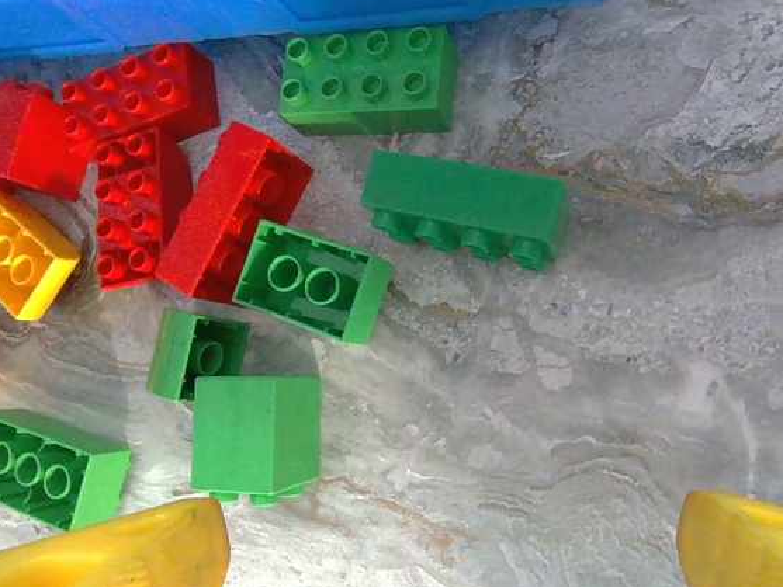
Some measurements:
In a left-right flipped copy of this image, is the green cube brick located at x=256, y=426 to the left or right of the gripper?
right
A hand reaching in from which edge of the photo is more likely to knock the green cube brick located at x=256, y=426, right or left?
left
